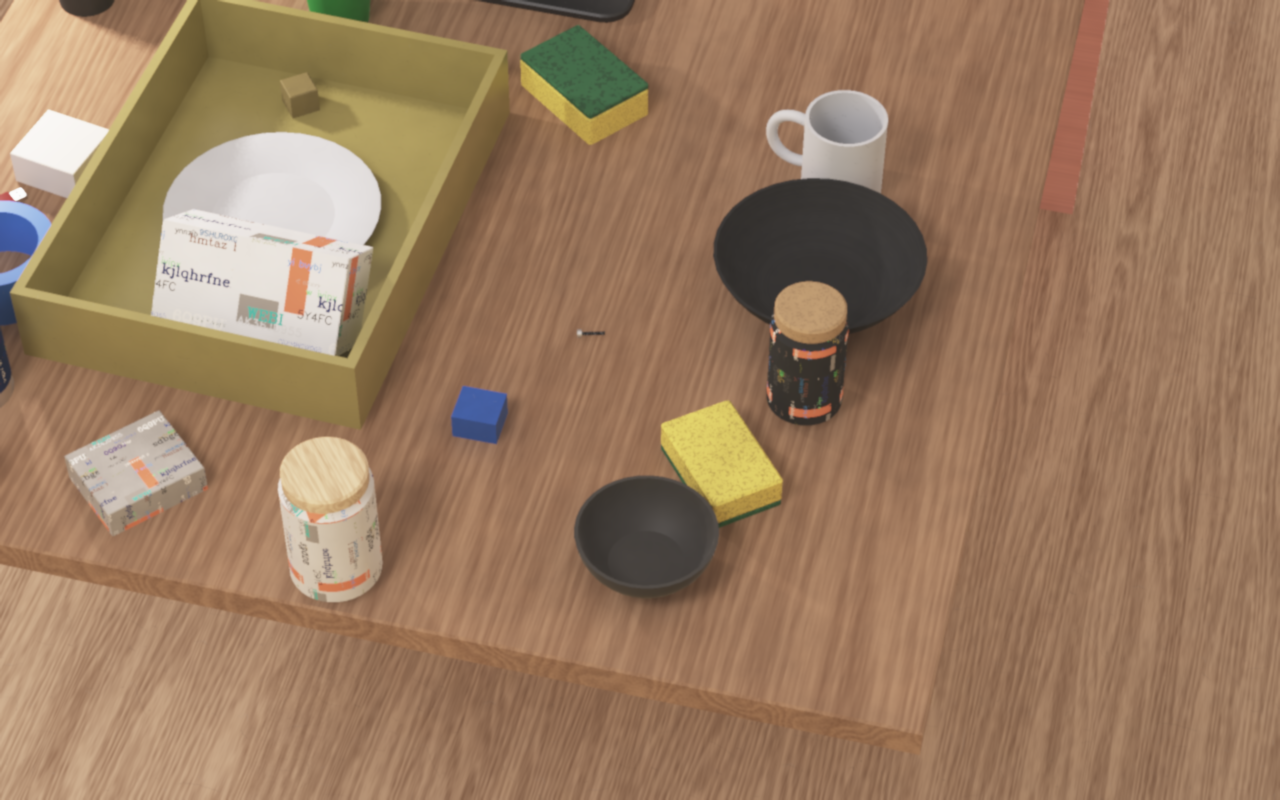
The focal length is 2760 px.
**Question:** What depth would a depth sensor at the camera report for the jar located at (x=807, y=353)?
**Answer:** 220 centimetres

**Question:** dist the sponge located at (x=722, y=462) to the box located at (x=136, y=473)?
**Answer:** 47 centimetres

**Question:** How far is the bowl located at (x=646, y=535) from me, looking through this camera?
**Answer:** 219 centimetres

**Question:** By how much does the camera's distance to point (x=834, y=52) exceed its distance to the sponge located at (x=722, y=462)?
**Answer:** 37 centimetres

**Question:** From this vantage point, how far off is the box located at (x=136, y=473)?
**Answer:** 220 centimetres

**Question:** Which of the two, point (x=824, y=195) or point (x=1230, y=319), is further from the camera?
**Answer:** Point (x=1230, y=319)

